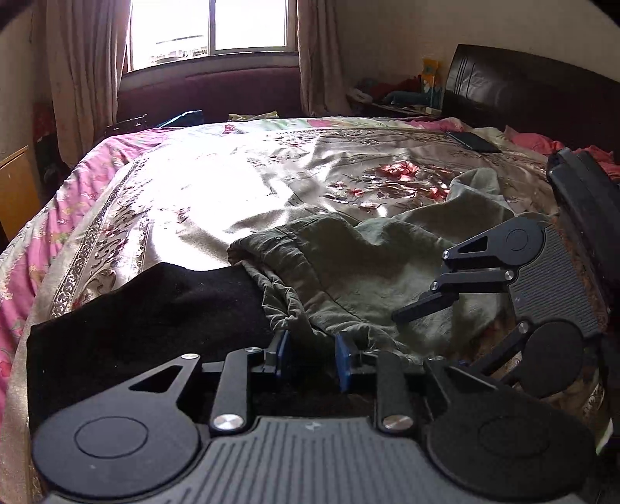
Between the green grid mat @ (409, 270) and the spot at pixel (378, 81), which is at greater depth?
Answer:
No green grid mat in this image.
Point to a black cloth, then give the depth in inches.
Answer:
(147, 311), 7 inches
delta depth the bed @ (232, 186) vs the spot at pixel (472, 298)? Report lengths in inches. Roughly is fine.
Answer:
About 9 inches.
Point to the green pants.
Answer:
(349, 266)
